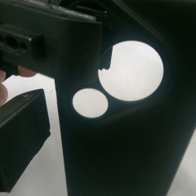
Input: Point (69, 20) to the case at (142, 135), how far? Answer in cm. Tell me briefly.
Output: Between point (69, 20) and the case at (142, 135), the distance is 8.6 centimeters.
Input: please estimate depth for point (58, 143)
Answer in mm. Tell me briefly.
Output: The camera is separated from point (58, 143) by 254 millimeters.
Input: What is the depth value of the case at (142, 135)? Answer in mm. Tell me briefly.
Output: The depth of the case at (142, 135) is 111 millimeters.
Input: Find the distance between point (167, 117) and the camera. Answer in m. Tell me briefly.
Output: Point (167, 117) has a depth from the camera of 0.104 meters.
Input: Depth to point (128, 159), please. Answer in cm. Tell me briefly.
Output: The camera sees point (128, 159) at a depth of 11.9 centimeters.
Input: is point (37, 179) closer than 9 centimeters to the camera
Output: no
